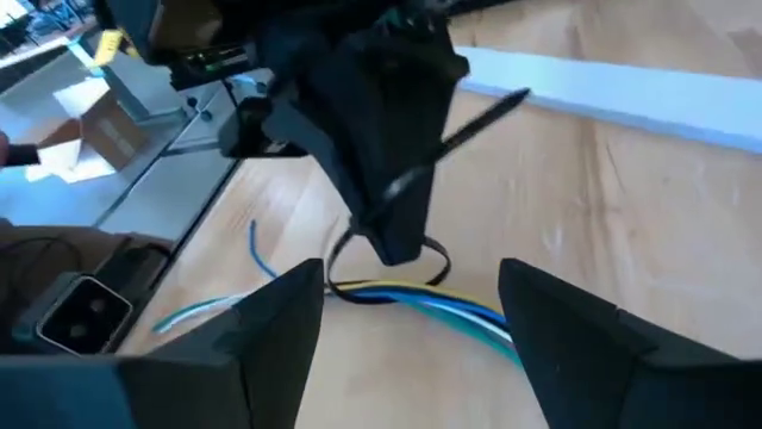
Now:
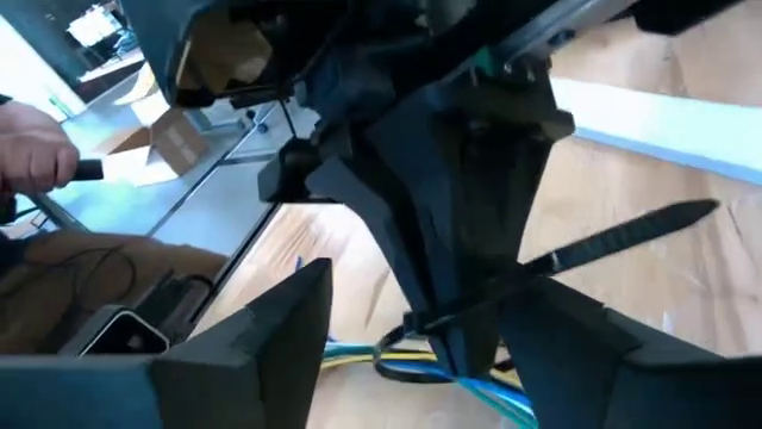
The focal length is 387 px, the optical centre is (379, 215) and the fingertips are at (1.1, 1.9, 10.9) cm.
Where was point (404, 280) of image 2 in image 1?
[348, 198]
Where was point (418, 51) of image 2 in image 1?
[341, 11]
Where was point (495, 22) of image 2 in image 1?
out of view
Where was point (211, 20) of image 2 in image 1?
out of view
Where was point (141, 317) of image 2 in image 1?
[102, 282]
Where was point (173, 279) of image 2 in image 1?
[131, 247]
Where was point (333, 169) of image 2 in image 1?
[284, 112]
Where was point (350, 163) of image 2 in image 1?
[297, 105]
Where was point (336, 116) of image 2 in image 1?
[282, 68]
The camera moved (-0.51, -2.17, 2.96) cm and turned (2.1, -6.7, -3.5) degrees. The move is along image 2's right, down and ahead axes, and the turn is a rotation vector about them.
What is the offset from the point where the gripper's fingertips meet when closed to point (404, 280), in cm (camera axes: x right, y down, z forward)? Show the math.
Match in image 1: (348, 198)
Lens distortion: small
Corrected for the turn = (348, 198) rotated by (-2.1, 6.7, 3.5) degrees = (394, 212)
Parallax in y = 212 - 280 = -68 px
Pixels from centre = 212 - 215 = -3 px
Depth = (focal length * move down - pixels from centre * move ahead) / parallax = (387 * (-2.17) - (-3) * 2.96) / (-68) = (-839.79 - (-8.88)) / (-68) = -830.91 / (-68) = 12.2 cm
Right of the camera = (x - centre x) * depth / focal length = (404 - 379) * 12.2 / 387 = 0.8 cm
Down from the camera = (y - centre y) * depth / focal length = (280 - 215) * 12.2 / 387 = 2.0 cm
From the fingertips = (right, down, depth) - fingertips = (0.8, 2.0, 12.2) - (1.1, 1.9, 10.9) = (-0.3, 0.1, 1.3) cm
Between the fingers? maybe
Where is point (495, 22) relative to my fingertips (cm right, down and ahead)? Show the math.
Match in image 1: out of view, so can't triangulate
Depth ~ 9.5 cm
Right of the camera = (x - centre x) * depth / focal length = (495 - 379) * 9.5 / 387 = 2.8 cm
Down from the camera = (y - centre y) * depth / focal length = (22 - 215) * 9.5 / 387 = -4.7 cm
From the fingertips = (right, down, depth) - fingertips = (2.8, -4.7, 9.5) - (1.1, 1.9, 10.9) = (1.7, -6.6, -1.4) cm
Between the fingers? no
